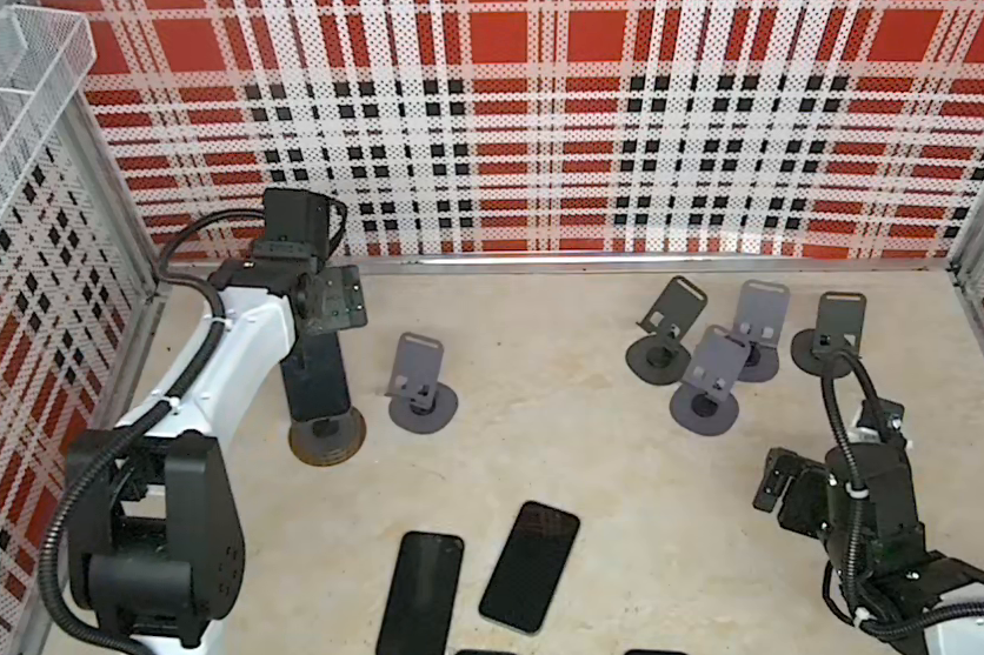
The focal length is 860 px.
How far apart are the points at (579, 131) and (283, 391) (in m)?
0.50
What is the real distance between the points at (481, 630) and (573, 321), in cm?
45.2
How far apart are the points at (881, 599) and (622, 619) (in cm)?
31.7
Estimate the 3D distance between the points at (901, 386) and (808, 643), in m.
0.39
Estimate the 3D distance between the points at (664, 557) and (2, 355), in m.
0.76
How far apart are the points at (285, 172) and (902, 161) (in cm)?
82.9
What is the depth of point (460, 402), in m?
1.08
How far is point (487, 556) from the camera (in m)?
0.95
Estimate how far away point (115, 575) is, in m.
0.54
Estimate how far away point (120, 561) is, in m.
0.54
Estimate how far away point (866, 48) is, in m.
1.02
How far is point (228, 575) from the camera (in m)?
0.57
